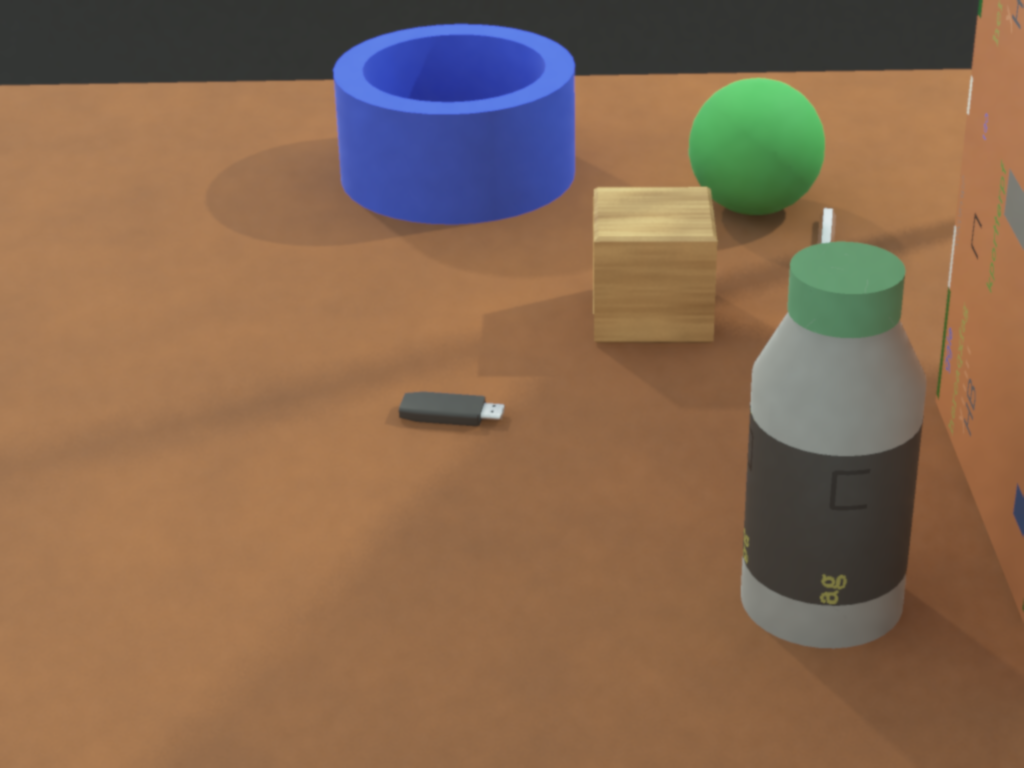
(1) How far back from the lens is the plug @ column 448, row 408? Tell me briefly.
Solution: The plug @ column 448, row 408 sits 0.646 meters from the camera.
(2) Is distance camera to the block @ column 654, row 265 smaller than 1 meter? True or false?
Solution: true
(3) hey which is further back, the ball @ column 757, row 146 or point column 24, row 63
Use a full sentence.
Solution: Looking at the ball @ column 757, row 146 and point column 24, row 63, the one further back is point column 24, row 63.
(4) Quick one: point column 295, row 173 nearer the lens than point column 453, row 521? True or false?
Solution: false
